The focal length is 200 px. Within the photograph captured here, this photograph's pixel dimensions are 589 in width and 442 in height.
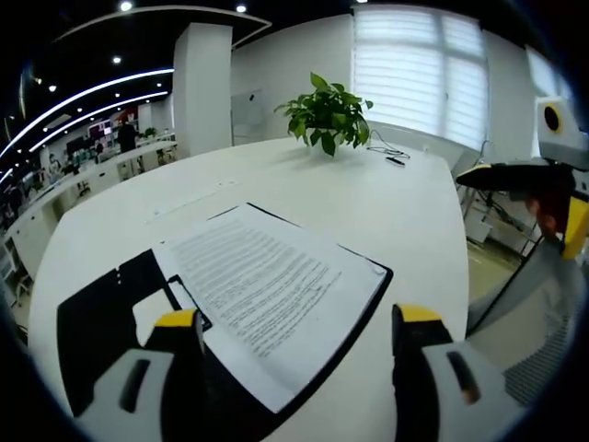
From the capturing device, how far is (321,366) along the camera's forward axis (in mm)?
131

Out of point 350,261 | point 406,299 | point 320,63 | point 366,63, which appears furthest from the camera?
point 320,63

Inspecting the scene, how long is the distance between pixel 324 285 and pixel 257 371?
0.120 m

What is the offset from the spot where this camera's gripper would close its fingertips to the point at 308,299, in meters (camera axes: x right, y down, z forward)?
(0.009, 0.026, 0.079)

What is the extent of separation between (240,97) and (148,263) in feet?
11.711

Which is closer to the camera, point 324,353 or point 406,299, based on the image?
point 324,353

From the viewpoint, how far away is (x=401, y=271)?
0.240m

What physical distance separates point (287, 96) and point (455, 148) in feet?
7.899

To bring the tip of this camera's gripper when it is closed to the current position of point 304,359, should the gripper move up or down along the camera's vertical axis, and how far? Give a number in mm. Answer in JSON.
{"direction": "down", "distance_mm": 62}

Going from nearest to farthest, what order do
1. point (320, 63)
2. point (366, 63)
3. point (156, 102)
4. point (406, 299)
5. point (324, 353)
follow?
point (324, 353), point (406, 299), point (366, 63), point (320, 63), point (156, 102)

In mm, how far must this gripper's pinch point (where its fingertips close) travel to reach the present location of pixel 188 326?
71

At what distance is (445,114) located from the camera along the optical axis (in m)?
1.411

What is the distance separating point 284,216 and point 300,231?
0.071 m

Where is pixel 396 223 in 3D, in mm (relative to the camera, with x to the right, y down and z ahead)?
(198, 5, 349)

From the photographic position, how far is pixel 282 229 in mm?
308

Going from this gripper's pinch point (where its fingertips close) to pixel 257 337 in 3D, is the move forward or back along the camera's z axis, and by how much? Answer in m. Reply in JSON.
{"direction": "forward", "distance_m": 0.039}

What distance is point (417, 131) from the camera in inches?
67.78

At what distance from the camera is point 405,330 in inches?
2.68

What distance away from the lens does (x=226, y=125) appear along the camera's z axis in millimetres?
2600

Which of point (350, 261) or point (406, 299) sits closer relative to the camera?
point (406, 299)

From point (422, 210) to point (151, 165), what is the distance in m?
5.141

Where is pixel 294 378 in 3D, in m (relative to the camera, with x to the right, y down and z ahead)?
(-0.001, 0.131, 0.120)

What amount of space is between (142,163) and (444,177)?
523.1 centimetres

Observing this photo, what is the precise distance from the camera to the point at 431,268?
0.783 ft

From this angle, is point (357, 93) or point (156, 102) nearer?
point (357, 93)

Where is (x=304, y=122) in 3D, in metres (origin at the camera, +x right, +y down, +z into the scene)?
(0.030, -0.391, 0.696)

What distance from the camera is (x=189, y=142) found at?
2195 mm
